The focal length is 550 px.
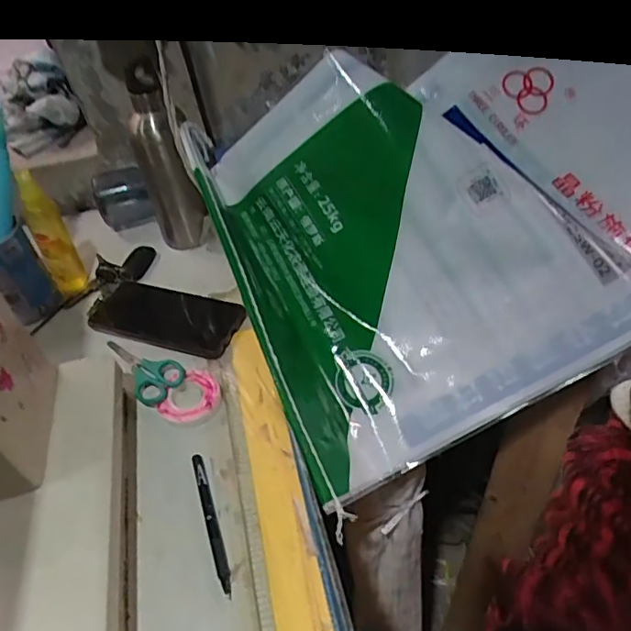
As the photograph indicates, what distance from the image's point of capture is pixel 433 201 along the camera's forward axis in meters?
0.59

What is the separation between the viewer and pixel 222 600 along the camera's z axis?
410 millimetres

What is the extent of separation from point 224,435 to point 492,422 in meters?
0.29

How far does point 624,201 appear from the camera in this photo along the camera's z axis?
0.75 meters

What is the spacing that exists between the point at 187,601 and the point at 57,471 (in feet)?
0.48

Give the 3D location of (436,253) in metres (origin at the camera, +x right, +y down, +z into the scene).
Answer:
(0.132, -0.068, 0.606)

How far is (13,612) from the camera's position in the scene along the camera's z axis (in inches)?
14.43

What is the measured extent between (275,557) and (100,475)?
15.2 centimetres

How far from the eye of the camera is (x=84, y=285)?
0.68 m

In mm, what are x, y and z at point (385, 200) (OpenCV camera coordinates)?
(95, -157, 751)

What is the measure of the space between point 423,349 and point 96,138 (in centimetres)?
53.7

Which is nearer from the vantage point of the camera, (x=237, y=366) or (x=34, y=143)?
(x=237, y=366)

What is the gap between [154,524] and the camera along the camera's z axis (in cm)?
45.5

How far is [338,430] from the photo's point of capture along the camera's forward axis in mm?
585

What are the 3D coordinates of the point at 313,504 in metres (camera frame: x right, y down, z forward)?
(-0.002, 0.160, 0.467)

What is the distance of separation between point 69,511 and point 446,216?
45.9cm

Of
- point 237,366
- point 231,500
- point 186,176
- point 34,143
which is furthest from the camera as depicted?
point 34,143

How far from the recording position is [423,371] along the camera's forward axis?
24.05 inches

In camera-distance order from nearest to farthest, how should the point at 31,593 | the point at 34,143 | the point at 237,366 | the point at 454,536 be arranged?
the point at 31,593 < the point at 237,366 < the point at 34,143 < the point at 454,536

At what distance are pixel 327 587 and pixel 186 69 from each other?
0.62 meters

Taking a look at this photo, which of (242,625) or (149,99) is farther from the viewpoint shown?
(149,99)

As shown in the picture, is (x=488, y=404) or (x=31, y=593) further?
(x=488, y=404)

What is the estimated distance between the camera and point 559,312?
1.878ft
